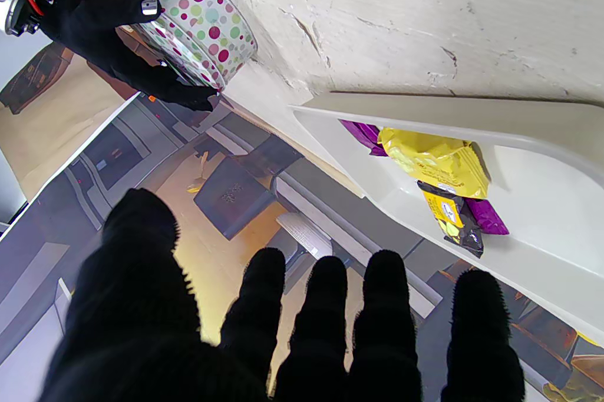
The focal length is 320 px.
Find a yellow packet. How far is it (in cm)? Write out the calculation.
Position in the image: (438, 159)
Edges: (388, 155), (484, 171)
Size in the image = √((484 - 388)² + (171 - 155)²) = 97 px
Physical size ≈ 7.1 cm
Distance from the camera = focal length · physical size / size in the image = 320 · 7.1 / 97 = 23.4 cm
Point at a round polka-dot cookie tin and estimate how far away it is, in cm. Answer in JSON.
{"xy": [200, 32], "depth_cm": 32.9}
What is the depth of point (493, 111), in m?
0.156
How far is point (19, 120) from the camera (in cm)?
267.7
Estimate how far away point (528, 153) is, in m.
0.190
